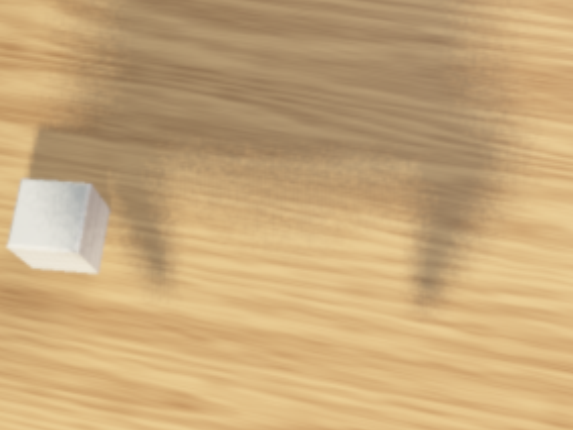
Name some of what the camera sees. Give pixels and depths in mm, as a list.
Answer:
- cube [59,227]: 216 mm

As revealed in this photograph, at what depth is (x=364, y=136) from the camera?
24.9 centimetres

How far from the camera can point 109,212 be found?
0.794 ft

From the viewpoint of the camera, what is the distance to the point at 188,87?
0.850 feet

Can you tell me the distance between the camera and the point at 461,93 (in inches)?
9.98
